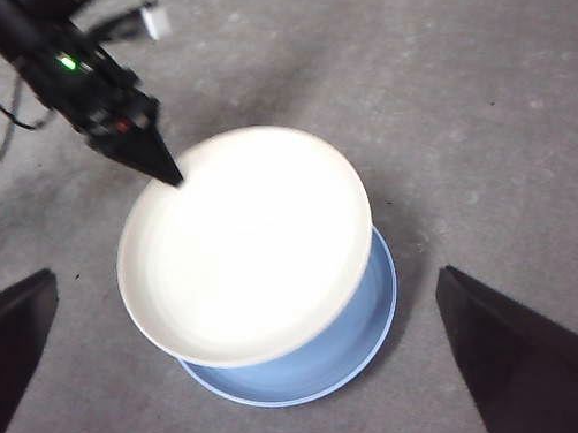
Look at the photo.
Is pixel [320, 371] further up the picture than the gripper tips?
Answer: No.
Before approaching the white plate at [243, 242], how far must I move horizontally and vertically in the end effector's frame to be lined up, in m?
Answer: Move the gripper 0.003 m left and 0.132 m down.
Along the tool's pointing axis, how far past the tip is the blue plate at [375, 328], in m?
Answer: About 0.226 m along the axis.
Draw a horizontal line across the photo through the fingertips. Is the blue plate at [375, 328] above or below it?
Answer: The blue plate at [375, 328] appears below the fingertips in the photo.
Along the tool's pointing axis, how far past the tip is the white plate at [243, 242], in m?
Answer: About 0.245 m along the axis.
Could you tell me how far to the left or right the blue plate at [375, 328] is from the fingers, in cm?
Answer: For the blue plate at [375, 328]: 10.0 cm right.
